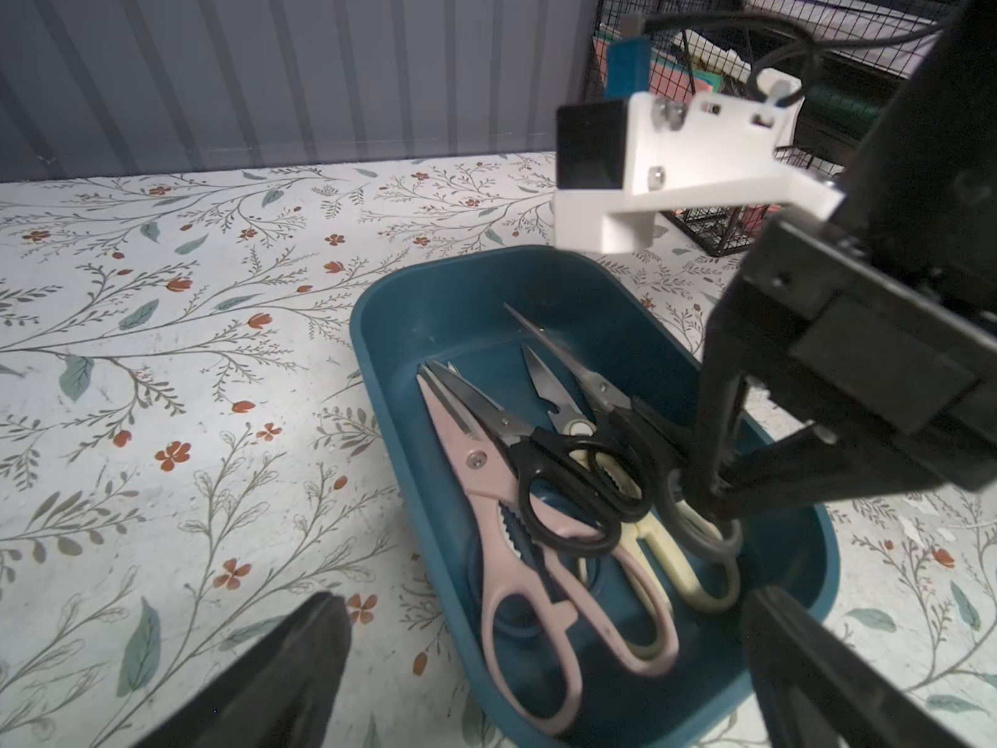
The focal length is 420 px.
- the pink scissors at (481,469) horizontal side vs hand: Left
- measured fingertip distance to the black-handled scissors at (539,450): 132 mm
- the pink scissors at (481,469) depth along approach from the fingertips: 117 mm
